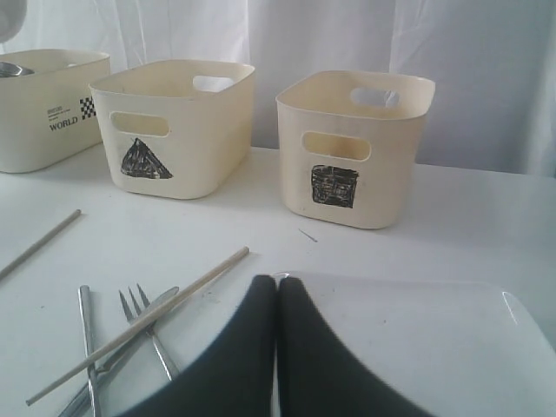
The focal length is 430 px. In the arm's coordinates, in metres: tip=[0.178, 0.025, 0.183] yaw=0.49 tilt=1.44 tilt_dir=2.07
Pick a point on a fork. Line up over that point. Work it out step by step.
Fork: pixel (170, 368)
Where the gripper would land: below the picture
Gap right in the picture ≈ -0.084 m
Gap up in the picture ≈ 0.136 m
Picture right, in the arm's axes = (cos(yaw), sin(yaw)) = (cos(0.49), sin(0.49)) = (0.882, 0.471)
Picture up, in the arm's axes = (-sin(yaw), cos(yaw)) = (-0.471, 0.882)
Move = gap right × picture right + gap up × picture up = -0.084 × (0.882, 0.471) + 0.136 × (-0.471, 0.882) = (-0.138, 0.080) m
Goal = tip + move = (0.178, 0.025) + (-0.138, 0.080) = (0.040, 0.105) m
Distance to move = √((-0.138)² + 0.080²) = 0.160 m
Lined up already (within 0.02 m)? 0.160 ≥ 0.02, so no
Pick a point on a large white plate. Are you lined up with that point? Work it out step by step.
Large white plate: pixel (458, 347)
Where the gripper would land: below the picture
Gap right in the picture ≈ 0.140 m
Gap up in the picture ≈ 0.151 m
Picture right, in the arm's axes = (cos(yaw), sin(yaw)) = (cos(0.49), sin(0.49)) = (0.882, 0.471)
Picture up, in the arm's axes = (-sin(yaw), cos(yaw)) = (-0.471, 0.882)
Move = gap right × picture right + gap up × picture up = 0.140 × (0.882, 0.471) + 0.151 × (-0.471, 0.882) = (0.052, 0.199) m
Goal = tip + move = (0.178, 0.025) + (0.052, 0.199) = (0.230, 0.224) m
Distance to move = √(0.052² + 0.199²) = 0.206 m
Lined up (within 0.02 m)? 0.206 ≥ 0.02, so no
